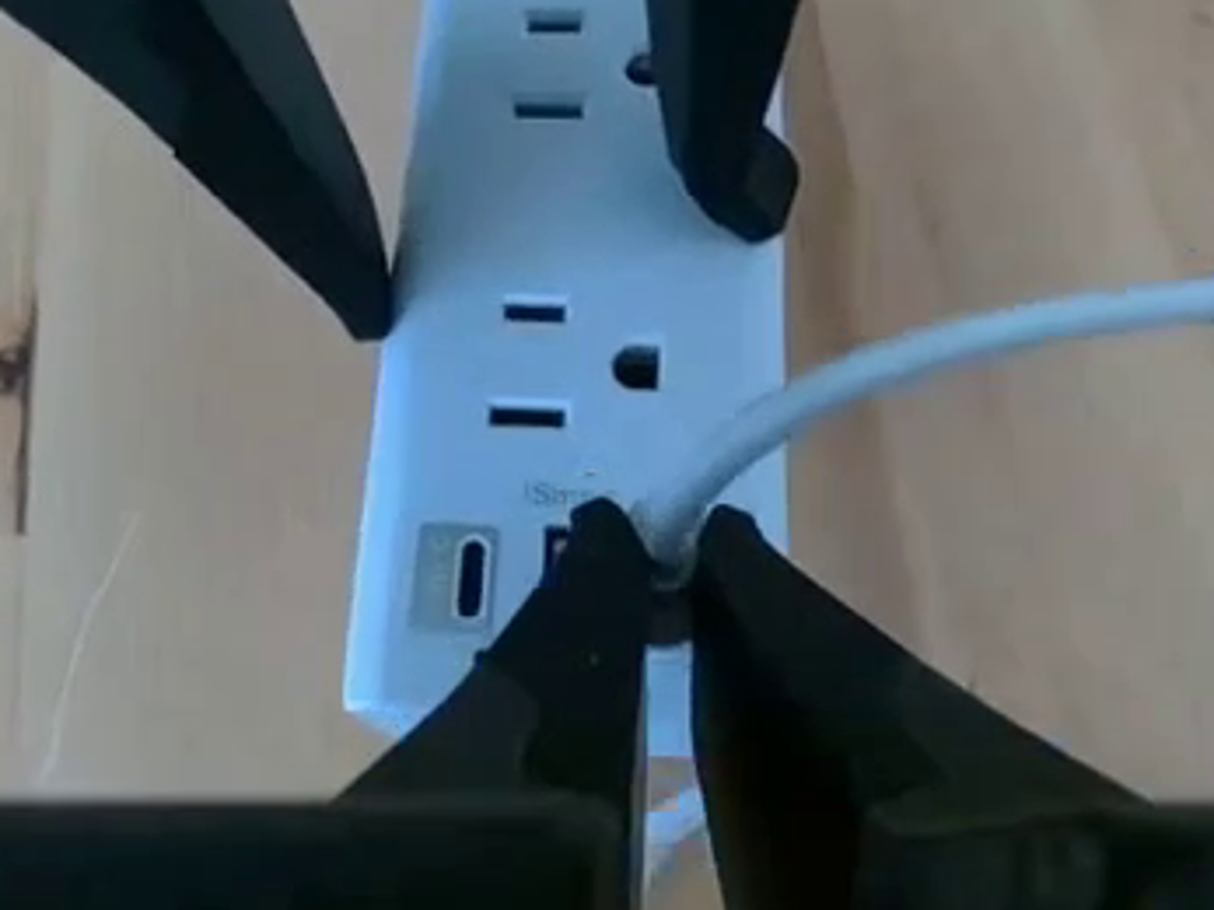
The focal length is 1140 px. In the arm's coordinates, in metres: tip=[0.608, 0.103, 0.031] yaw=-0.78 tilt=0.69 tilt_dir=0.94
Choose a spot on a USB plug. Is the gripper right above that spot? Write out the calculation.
USB plug: pixel (669, 540)
Where the gripper would land: (678, 607)
Offset right in the image ≈ 0.000 m
Offset up in the image ≈ 0.000 m
Image right, in the arm's axes = (cos(yaw), sin(yaw)) = (cos(-0.78), sin(-0.78)) = (0.711, -0.703)
Image up, in the arm's axes = (-sin(yaw), cos(yaw)) = (0.703, 0.711)
Move = offset right · image right + offset up · image up = 0.000 · (0.711, -0.703) + 0.000 · (0.703, 0.711) = (0.000, 0.000) m
New position = tip + move = (0.608, 0.103) + (0.000, 0.000) = (0.608, 0.103) m
Distance to move = √(0.000² + 0.000²) = 0.000 m
Lined up (within 0.02 m)? 0.000 < 0.02, so yes
